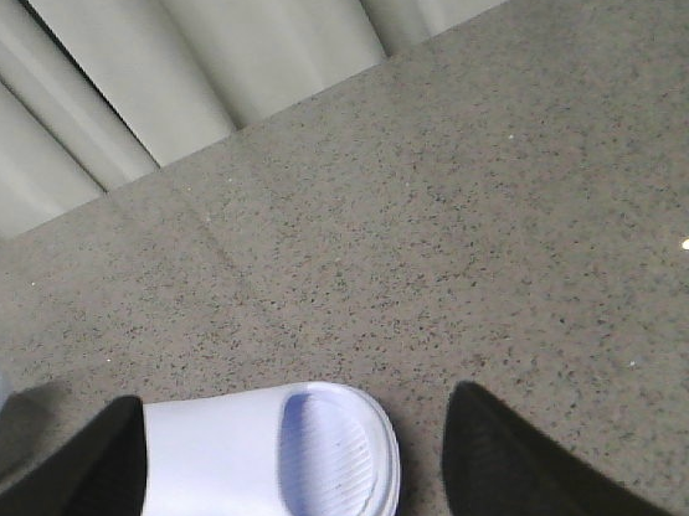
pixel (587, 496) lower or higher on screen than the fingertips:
lower
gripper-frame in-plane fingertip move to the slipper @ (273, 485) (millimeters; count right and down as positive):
[-9, 104]
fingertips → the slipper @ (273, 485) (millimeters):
150
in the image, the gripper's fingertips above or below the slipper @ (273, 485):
above
